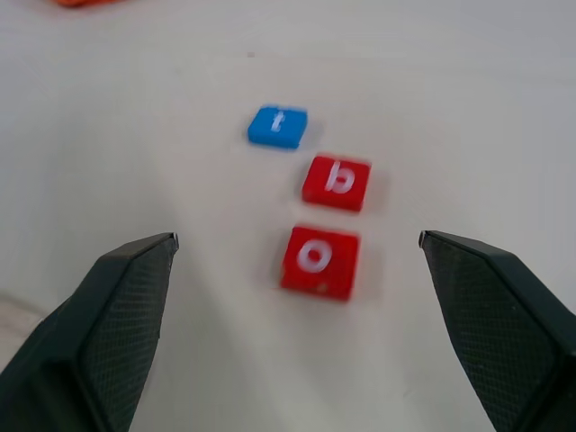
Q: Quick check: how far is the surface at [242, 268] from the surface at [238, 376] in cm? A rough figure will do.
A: About 5cm
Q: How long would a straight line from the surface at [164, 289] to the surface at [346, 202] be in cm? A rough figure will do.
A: About 11cm
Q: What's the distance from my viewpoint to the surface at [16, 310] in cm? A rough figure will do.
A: About 15cm
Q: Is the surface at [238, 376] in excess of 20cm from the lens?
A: No
